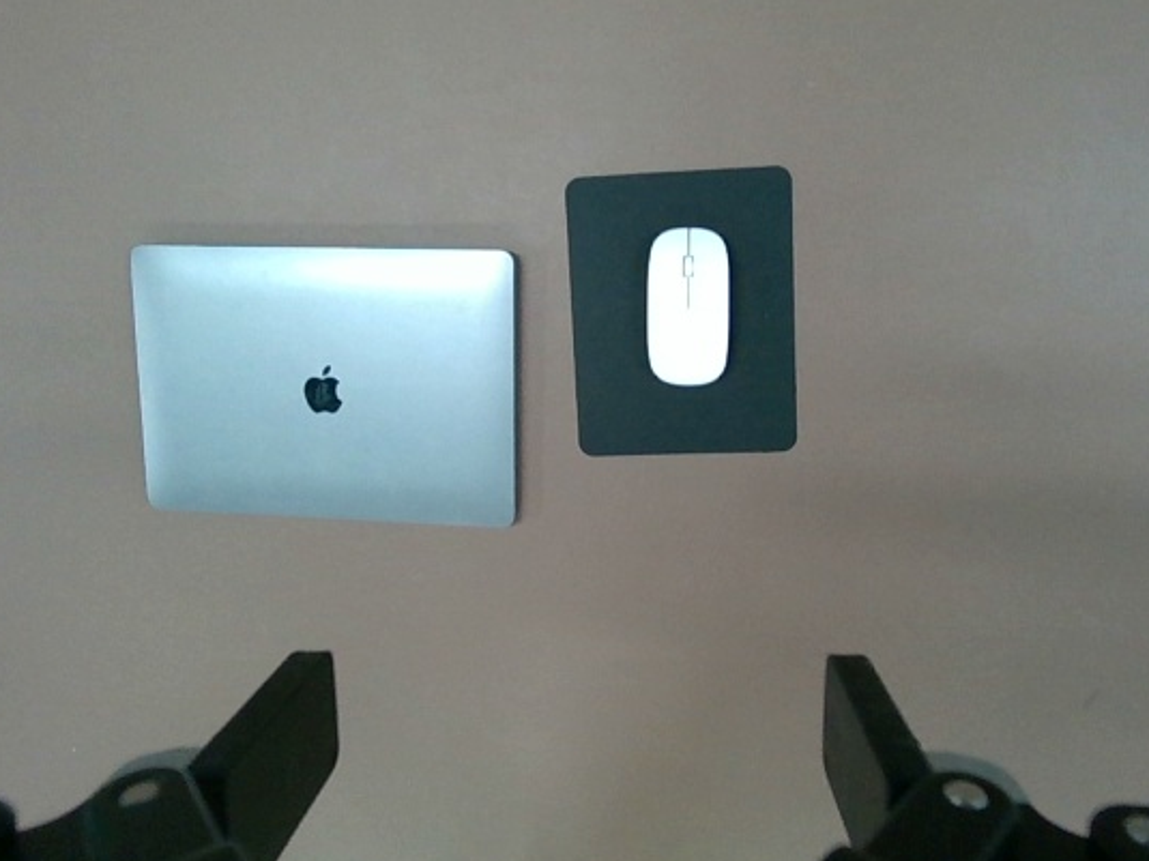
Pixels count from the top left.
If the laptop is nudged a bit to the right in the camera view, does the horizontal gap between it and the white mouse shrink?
Yes
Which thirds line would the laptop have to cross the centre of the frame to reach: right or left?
Right
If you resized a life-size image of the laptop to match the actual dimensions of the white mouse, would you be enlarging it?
No
